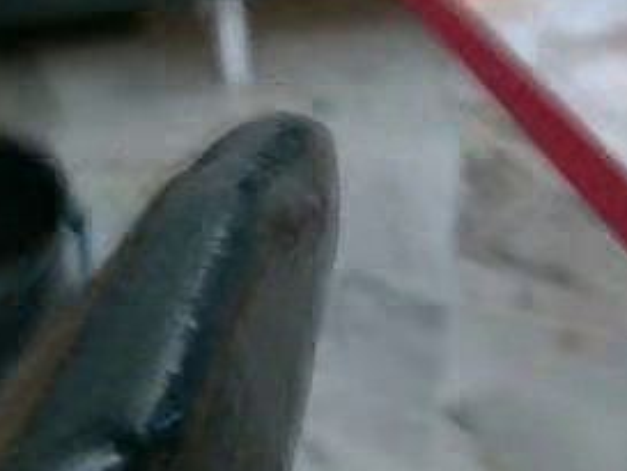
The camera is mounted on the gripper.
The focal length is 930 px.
For point 198,387 versus point 497,81, closer to the camera is point 198,387.
The z-distance from the camera to point 451,446 is 39.1 in.
From the viewpoint of this photo, point 437,433 is 39.8 in away.
Relative to the camera, point 159,196 sits at a depth of 3.2 in.
The distance from the camera to point 391,396 is 41.5 in.
The depth of point 515,88 is 9.0 in.
The straight-line distance between point 391,396 and point 198,387 is 39.8 in.
